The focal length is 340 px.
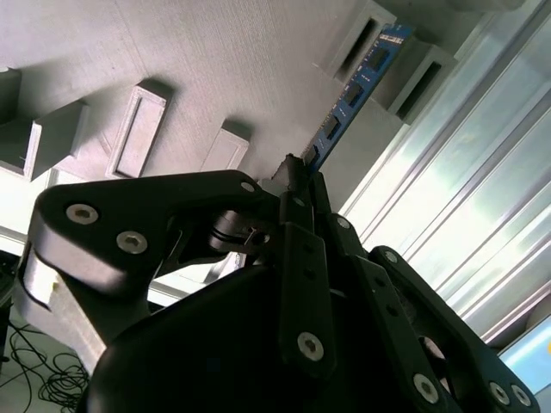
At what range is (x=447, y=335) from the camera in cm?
9.6

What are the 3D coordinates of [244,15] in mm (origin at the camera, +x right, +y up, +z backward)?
(-15, 91, -163)

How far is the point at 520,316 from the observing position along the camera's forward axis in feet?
0.908

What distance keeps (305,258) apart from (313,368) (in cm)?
3.3

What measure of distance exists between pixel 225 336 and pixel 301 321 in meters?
0.016

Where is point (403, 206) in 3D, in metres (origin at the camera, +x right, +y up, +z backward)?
(0.085, -0.002, -0.226)

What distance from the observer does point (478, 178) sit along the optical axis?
21.5 cm

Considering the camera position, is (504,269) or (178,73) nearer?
(178,73)

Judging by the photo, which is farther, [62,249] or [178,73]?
[178,73]

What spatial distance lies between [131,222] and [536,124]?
0.228m

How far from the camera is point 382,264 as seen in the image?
0.118 metres

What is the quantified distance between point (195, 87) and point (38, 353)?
64.71 inches

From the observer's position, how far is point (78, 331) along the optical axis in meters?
0.068

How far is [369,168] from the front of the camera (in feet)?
0.670

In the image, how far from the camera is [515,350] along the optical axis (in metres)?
0.259

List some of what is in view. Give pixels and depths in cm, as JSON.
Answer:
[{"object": "grey fixture", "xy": [140, 131], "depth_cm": 18.2}]

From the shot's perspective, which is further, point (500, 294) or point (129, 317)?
point (500, 294)

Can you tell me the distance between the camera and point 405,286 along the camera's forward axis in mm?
110
